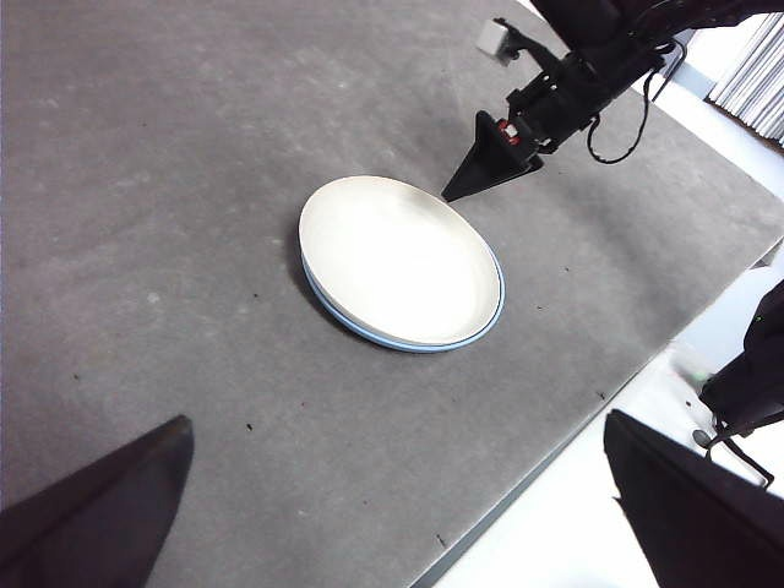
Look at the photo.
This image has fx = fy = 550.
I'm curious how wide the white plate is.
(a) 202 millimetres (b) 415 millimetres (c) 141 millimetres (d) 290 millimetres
(a) 202 millimetres
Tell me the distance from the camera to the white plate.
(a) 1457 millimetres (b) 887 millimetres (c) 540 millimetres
(c) 540 millimetres
